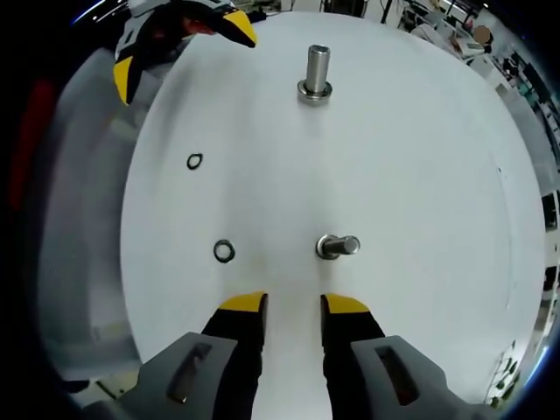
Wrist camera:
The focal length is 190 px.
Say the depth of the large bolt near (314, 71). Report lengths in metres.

roughly 0.132 metres

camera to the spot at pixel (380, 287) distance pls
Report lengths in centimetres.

roughly 13.4 centimetres

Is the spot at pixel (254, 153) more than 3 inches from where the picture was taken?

yep

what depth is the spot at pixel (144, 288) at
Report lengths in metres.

roughly 0.139 metres

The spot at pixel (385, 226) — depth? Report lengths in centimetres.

roughly 14.4 centimetres

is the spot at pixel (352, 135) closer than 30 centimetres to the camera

yep

